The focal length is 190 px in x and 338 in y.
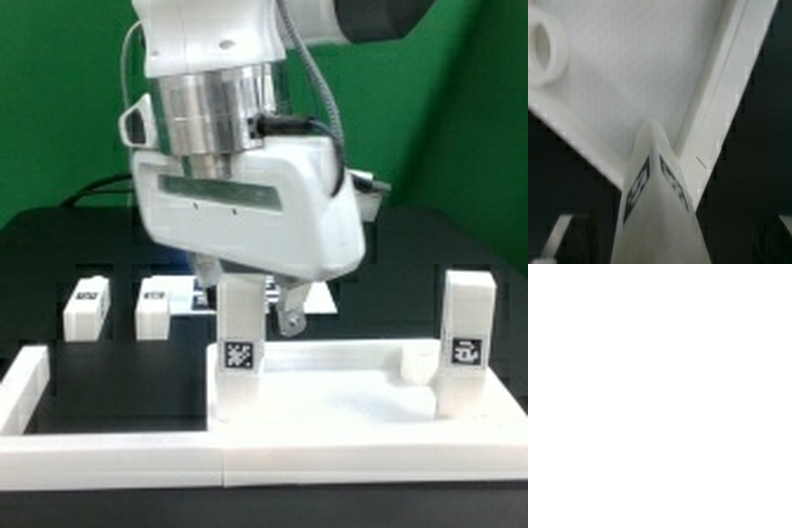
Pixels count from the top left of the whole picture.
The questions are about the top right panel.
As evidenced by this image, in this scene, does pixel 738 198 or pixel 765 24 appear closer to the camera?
pixel 765 24

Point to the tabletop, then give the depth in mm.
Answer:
(634, 71), 168 mm

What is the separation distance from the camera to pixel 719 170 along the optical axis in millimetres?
190

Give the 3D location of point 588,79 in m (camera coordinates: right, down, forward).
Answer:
(-0.065, -0.025, 0.165)

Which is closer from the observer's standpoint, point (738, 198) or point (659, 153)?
point (659, 153)

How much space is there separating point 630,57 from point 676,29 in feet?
0.143

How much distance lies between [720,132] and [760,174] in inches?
2.76

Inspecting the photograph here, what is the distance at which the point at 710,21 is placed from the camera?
6.66 inches

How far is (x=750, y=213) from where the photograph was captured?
200mm

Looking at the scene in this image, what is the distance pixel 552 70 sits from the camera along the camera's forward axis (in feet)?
0.449

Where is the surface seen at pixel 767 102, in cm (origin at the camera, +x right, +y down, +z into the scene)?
(10.6, -1.5, 18.6)

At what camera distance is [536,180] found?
0.173 metres

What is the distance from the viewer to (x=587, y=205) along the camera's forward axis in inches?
7.13

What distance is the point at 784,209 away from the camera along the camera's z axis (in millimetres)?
204

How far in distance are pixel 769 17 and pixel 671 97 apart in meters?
0.087

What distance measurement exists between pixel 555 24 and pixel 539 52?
28 millimetres

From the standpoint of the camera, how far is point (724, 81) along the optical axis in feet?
0.501

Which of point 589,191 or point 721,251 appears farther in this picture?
point 721,251
